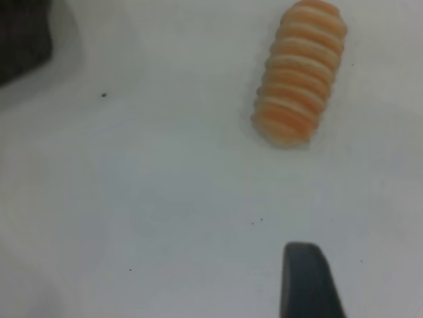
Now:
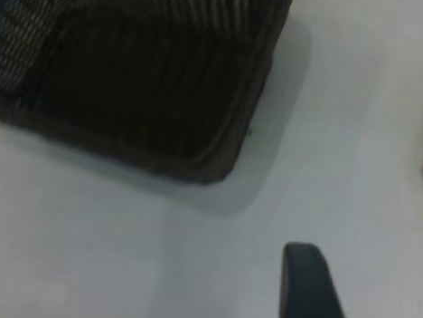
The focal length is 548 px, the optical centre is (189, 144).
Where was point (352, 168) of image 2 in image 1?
[195, 122]
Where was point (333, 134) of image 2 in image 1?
[178, 93]
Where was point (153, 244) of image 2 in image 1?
[12, 200]
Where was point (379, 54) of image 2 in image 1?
[215, 26]
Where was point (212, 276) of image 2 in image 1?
[73, 224]
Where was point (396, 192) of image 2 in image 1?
[231, 139]
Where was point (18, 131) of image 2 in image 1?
out of view
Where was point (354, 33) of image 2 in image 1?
[194, 8]
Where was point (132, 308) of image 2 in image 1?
out of view
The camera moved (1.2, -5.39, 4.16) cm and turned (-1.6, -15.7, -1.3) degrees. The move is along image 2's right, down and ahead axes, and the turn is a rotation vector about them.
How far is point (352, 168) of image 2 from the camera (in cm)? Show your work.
Match in image 1: (195, 122)
Lens distortion: small
With the camera's turn undone = (195, 122) rotated by (1.6, 15.7, 1.3) degrees = (350, 107)
Shift in y = 107 − 168 = -61 px
Pixels from centre = 107 − 144 = -37 px
Depth = (focal length × move down − pixels from centre × move ahead) ÷ shift = (548 × (-5.39) − (-37) × 4.16) ÷ (-61) = (-2953.72 − (-153.92)) ÷ (-61) = -2799.8 ÷ (-61) = 45.9 cm
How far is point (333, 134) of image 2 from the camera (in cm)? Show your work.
Match in image 1: (178, 93)
Lens distortion: small
With the camera's turn undone = (178, 93) rotated by (1.6, 15.7, 1.3) degrees = (333, 77)
Shift in y = 77 − 134 = -57 px
Pixels from centre = 77 − 144 = -67 px
Depth = (focal length × move down − pixels from centre × move ahead) ÷ shift = (548 × (-5.39) − (-67) × 4.16) ÷ (-57) = (-2953.72 − (-278.72)) ÷ (-57) = -2675 ÷ (-57) = 46.9 cm
